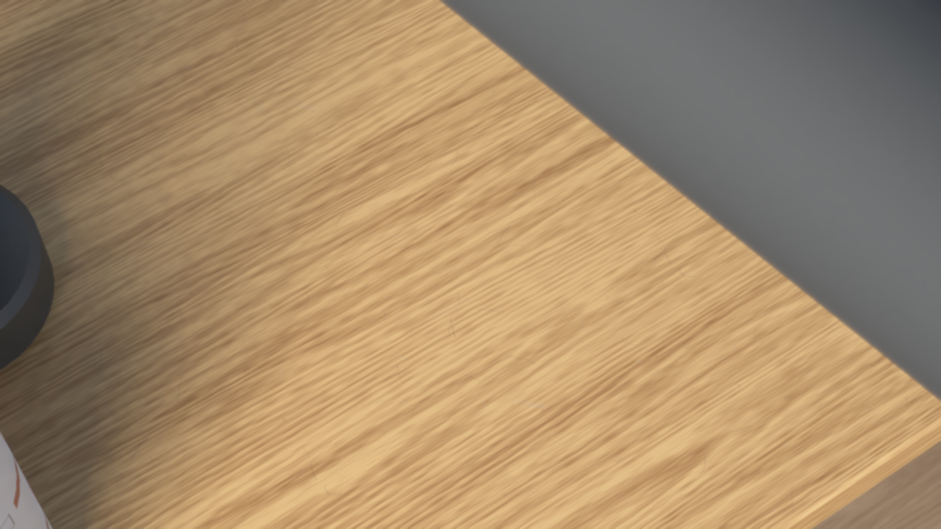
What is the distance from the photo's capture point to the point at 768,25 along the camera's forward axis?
0.264 meters

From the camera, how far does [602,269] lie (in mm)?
761

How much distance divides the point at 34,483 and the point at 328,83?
22.4 centimetres

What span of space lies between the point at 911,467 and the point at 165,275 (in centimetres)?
109.9

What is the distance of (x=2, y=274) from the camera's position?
71.7 cm

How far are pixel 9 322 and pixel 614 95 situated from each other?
0.485 meters

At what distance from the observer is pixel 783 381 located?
2.412ft

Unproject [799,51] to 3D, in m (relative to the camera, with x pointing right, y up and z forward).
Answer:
(0.049, 0.032, 0.264)

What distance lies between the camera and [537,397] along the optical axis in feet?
2.398

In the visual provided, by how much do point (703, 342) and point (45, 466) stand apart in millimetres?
274

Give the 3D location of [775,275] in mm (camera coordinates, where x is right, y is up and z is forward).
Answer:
(131, -5, 760)

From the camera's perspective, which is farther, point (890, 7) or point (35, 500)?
point (35, 500)

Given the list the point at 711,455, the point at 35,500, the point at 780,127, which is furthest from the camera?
the point at 711,455

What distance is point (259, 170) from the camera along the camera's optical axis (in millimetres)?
784

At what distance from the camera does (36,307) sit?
0.728 m

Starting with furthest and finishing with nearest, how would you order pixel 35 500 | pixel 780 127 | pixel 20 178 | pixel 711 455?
pixel 20 178 → pixel 711 455 → pixel 35 500 → pixel 780 127

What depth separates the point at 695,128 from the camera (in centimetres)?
27.2

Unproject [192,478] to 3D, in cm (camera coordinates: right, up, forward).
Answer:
(-11.1, -8.6, 71.2)

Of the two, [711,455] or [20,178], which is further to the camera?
[20,178]

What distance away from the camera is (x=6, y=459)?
59.0cm

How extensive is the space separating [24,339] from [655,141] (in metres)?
0.502

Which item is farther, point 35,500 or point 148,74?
point 148,74

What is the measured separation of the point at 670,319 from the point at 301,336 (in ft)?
0.509
